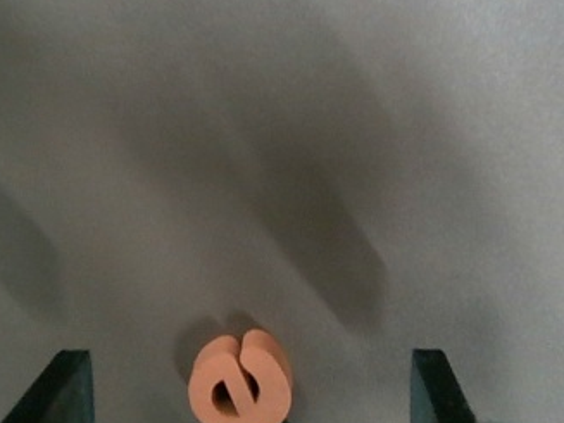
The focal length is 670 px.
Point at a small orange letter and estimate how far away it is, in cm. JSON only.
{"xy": [240, 385], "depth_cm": 16.3}
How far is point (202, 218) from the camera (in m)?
0.160
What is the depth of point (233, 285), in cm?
16.3
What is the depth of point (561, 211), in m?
0.156
